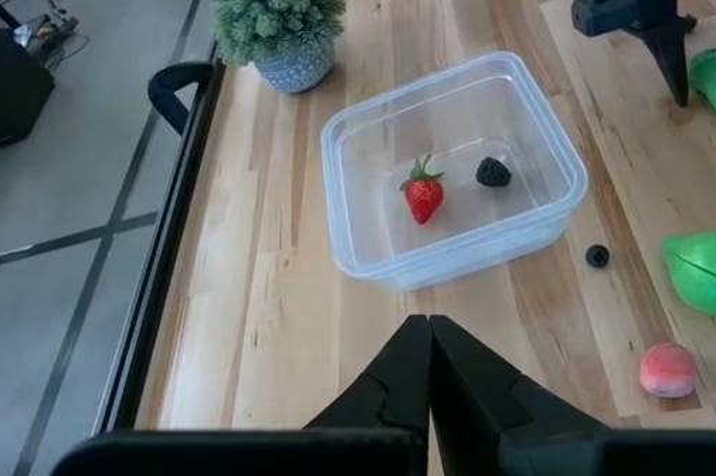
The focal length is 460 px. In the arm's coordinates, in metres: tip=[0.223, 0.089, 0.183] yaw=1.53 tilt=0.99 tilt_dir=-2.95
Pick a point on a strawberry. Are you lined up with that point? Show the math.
Strawberry: pixel (423, 191)
Spot straight below the gripper: (528, 473)
Gap right in the picture ≈ -0.044 m
Gap up in the picture ≈ 0.198 m
Picture right, in the arm's axes = (cos(yaw), sin(yaw)) = (cos(1.53), sin(1.53)) = (0.041, 0.999)
Picture up, in the arm's axes = (-sin(yaw), cos(yaw)) = (-0.999, 0.041)
Move = gap right · picture right + gap up · picture up = -0.044 · (0.041, 0.999) + 0.198 · (-0.999, 0.041) = (-0.200, -0.036) m
Goal = tip + move = (0.223, 0.089) + (-0.200, -0.036) = (0.023, 0.053) m
Length of the move = √((-0.200)² + (-0.036)²) = 0.203 m
Lined up (within 0.02 m)? 0.203 ≥ 0.02, so no
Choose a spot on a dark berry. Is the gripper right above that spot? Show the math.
Dark berry: pixel (494, 172)
Spot straight below the gripper: (528, 473)
Gap right in the picture ≈ 0.010 m, after correcting for the viewing angle (in raw pixels, the point is left of the landing spot)
Gap up in the picture ≈ 0.214 m
Picture right, in the arm's axes = (cos(yaw), sin(yaw)) = (cos(1.53), sin(1.53)) = (0.041, 0.999)
Picture up, in the arm's axes = (-sin(yaw), cos(yaw)) = (-0.999, 0.041)
Move = gap right · picture right + gap up · picture up = 0.010 · (0.041, 0.999) + 0.214 · (-0.999, 0.041) = (-0.213, 0.019) m
Goal = tip + move = (0.223, 0.089) + (-0.213, 0.019) = (0.010, 0.108) m
Length of the move = √((-0.213)² + 0.019²) = 0.214 m
Lined up (within 0.02 m)? 0.214 ≥ 0.02, so no
